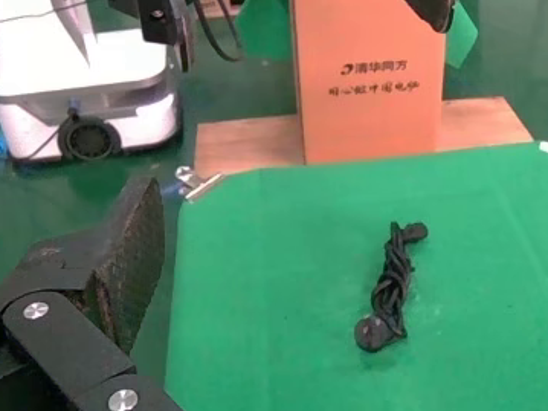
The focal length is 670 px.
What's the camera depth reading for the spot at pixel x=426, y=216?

34.7 in.

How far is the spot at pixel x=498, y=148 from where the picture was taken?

The depth is 38.8 in.

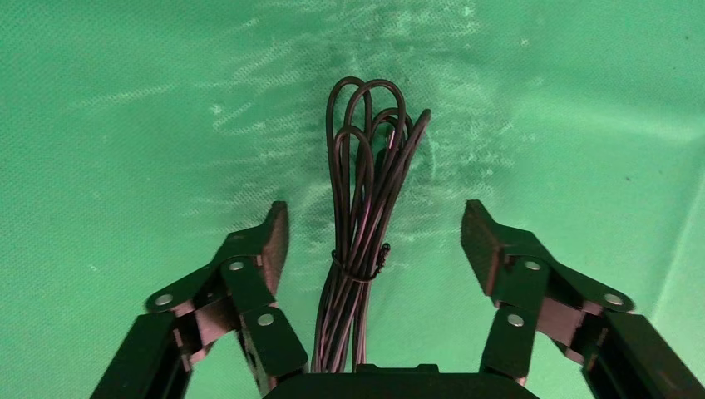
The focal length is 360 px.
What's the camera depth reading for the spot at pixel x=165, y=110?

5.7 in.

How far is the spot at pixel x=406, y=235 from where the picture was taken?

The depth is 6.7 in.

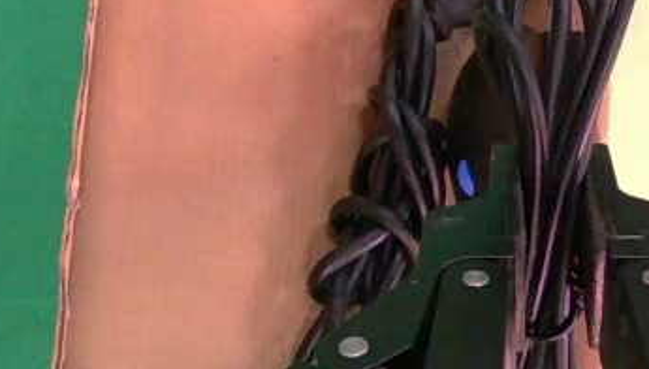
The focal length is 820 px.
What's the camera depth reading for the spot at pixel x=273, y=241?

12.1 in.

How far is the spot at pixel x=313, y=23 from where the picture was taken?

The depth is 12.5 in.

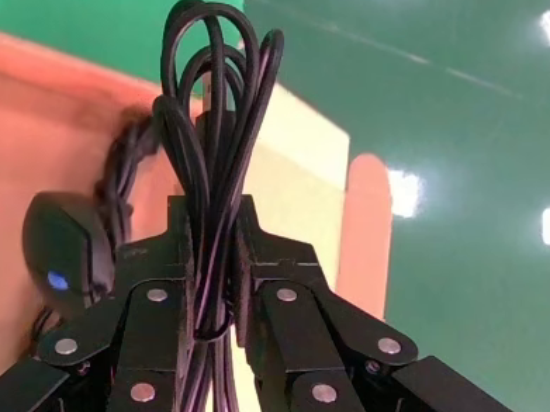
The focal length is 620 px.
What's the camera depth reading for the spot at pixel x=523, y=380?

29.1 in.

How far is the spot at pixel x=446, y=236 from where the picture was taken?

The depth is 27.5 in.

